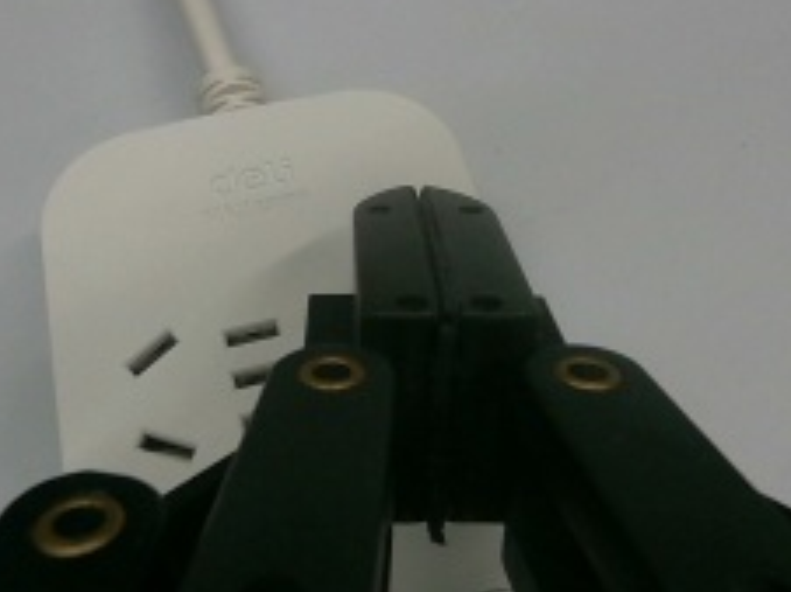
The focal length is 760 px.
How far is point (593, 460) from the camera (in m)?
0.065
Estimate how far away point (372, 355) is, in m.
0.078
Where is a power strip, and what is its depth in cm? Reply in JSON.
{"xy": [201, 208], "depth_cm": 11.9}
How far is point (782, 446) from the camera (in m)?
0.135
